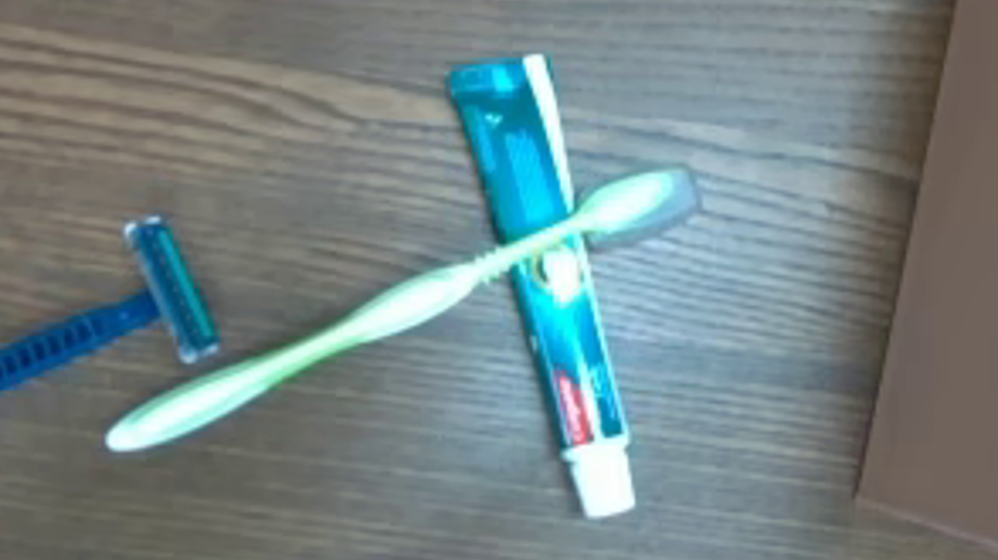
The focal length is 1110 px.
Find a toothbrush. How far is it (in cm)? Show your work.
Position in the image: (643, 205)
Endpoints: (109, 432), (692, 181)
Span in pixels = √((692 - 109)² + (432 - 181)²) = 635 px
Actual span ≈ 18.9 cm
Depth = focal length · actual span / span in pixels = 1110 · 18.9 / 635 = 33.0 cm
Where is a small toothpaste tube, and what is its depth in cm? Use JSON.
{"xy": [497, 89], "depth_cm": 34.9}
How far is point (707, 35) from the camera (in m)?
0.368
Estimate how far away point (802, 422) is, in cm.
36.4
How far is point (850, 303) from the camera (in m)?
0.370
